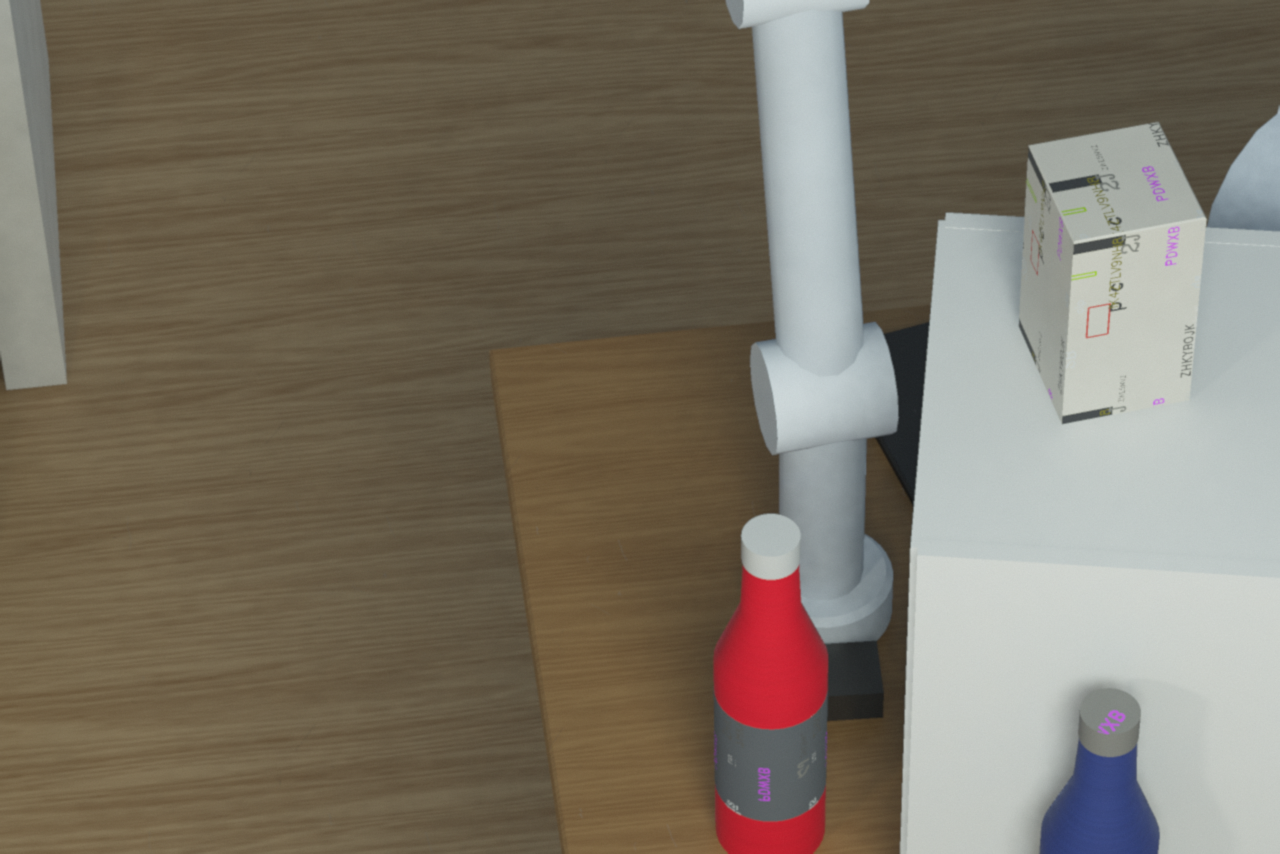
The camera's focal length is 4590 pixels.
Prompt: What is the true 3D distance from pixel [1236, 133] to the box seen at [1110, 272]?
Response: 5.6 feet or so.

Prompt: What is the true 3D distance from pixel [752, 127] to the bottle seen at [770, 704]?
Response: 5.2 feet or so.

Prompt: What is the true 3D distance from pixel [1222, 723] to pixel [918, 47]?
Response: 5.7 feet or so.

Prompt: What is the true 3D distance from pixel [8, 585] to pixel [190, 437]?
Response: 0.7 feet or so.

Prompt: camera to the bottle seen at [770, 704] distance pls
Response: Somewhere near 7.8 feet.

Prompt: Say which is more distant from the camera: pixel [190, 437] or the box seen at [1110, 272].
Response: Pixel [190, 437] lies farther out.

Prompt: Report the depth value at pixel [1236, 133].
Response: That's 12.8 feet.

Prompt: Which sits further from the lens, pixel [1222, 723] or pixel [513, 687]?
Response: I think pixel [513, 687].

